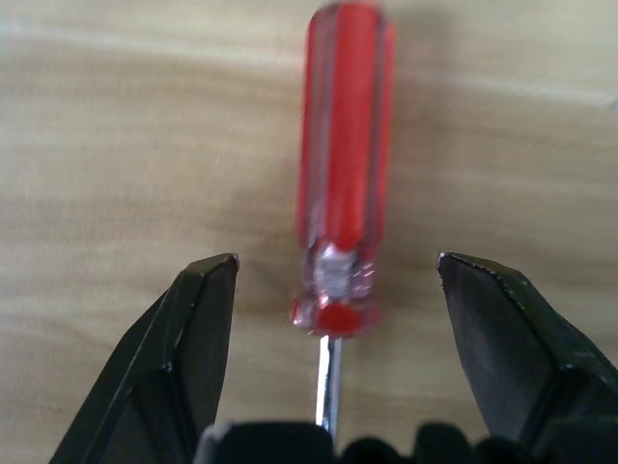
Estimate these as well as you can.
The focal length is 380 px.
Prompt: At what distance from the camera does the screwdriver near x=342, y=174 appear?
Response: 0.095 m

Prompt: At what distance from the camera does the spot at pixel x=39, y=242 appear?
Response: 0.117 m

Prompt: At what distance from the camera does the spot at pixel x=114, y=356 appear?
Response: 0.065 m

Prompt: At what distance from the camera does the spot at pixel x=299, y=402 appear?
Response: 0.113 m

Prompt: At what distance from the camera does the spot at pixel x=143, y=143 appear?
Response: 0.115 m

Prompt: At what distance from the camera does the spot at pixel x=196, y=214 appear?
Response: 0.115 m

